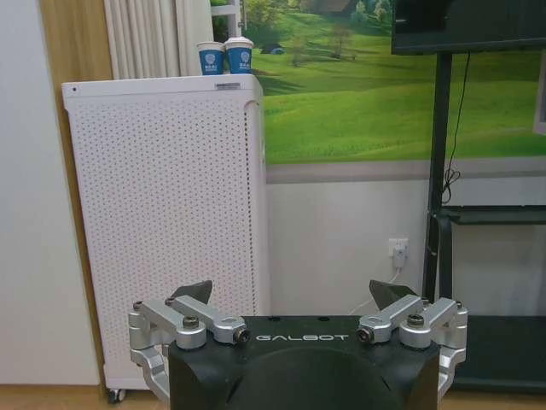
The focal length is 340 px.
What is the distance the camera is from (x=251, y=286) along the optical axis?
1046 millimetres

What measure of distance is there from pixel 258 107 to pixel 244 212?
1.070 feet

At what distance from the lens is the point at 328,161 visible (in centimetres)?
142.9

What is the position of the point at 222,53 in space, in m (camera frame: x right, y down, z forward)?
(-0.159, -0.481, 1.030)

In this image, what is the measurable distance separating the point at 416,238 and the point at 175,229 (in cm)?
103.3

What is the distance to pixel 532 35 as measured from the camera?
1054 mm

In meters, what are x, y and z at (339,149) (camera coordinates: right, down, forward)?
(0.277, -0.257, 1.415)

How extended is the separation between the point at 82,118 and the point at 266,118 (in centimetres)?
69.3

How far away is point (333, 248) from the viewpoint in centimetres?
151.1

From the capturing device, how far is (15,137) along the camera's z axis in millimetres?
988

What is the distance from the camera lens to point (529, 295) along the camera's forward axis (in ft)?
4.912

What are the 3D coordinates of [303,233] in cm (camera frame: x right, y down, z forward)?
(13.0, 10.4, 150.6)

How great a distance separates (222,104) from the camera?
933mm

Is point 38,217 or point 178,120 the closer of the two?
point 178,120

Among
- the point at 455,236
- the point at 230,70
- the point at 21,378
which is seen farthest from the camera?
the point at 455,236

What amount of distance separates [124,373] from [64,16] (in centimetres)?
116.0

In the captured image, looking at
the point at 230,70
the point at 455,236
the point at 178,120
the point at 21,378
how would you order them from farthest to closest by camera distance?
the point at 455,236
the point at 21,378
the point at 230,70
the point at 178,120

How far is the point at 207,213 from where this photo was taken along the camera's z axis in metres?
1.003

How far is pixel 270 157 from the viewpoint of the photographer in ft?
4.732

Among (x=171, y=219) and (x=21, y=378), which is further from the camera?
(x=21, y=378)

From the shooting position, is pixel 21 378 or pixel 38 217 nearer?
pixel 38 217

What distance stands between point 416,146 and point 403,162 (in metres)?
0.082

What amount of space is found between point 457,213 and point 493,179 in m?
0.295
